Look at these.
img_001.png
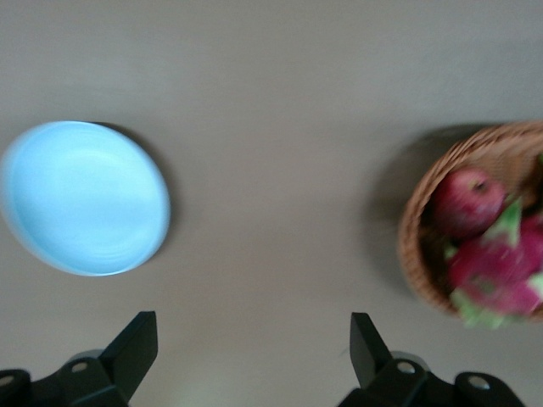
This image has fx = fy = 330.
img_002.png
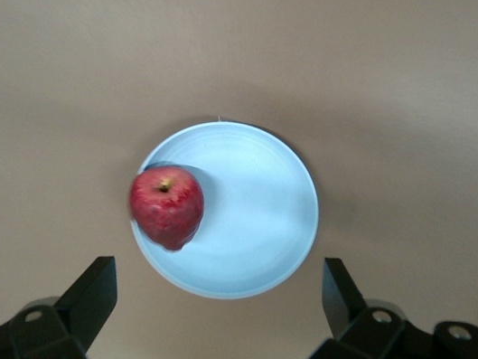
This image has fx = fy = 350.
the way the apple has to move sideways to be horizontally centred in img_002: right.
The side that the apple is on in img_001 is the right.
